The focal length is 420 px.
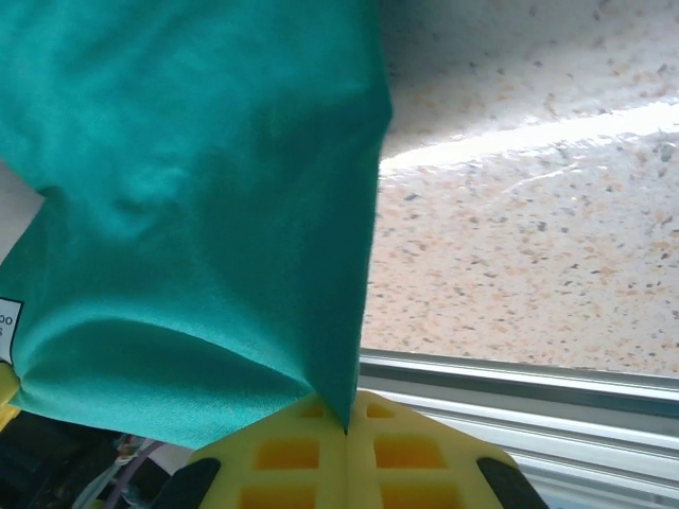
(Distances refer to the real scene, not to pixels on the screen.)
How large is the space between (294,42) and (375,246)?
3.55 inches

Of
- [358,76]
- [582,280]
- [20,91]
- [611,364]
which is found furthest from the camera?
[20,91]

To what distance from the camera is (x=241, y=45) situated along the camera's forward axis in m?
0.140

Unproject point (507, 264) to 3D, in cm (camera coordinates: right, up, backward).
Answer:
(6.6, -0.2, -16.4)

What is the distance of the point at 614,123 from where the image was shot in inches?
4.60

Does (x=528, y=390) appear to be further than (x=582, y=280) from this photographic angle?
Yes

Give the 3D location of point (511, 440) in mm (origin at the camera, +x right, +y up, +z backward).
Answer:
(102, -108, -245)

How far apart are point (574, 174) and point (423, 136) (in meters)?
0.050

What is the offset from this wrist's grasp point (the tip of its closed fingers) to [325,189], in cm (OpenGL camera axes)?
(-0.7, 5.7, -4.3)

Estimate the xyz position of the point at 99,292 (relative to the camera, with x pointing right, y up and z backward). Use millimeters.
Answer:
(-105, -15, -179)

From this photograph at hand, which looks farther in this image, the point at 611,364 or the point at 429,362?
the point at 429,362

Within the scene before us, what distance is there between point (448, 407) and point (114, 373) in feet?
0.598

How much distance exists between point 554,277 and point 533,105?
0.069m

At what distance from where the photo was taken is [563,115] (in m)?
0.121

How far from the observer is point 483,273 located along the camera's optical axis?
17.2 centimetres

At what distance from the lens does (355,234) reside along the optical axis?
0.125m

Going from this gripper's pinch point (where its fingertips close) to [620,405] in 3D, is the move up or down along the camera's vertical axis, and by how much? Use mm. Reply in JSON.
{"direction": "down", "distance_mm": 36}

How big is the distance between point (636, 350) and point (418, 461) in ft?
0.465

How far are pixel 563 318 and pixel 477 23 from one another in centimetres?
11.9

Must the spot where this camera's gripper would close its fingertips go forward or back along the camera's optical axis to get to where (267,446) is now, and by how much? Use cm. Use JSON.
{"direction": "back", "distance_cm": 2.3}

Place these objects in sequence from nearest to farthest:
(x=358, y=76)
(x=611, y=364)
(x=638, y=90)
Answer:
(x=638, y=90) < (x=358, y=76) < (x=611, y=364)

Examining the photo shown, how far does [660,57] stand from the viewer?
10.3 centimetres

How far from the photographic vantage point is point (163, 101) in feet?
0.551

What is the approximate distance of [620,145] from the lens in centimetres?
12.0

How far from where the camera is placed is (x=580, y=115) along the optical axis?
119 mm

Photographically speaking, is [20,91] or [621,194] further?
[20,91]

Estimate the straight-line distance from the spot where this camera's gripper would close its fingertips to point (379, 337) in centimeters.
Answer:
14.2
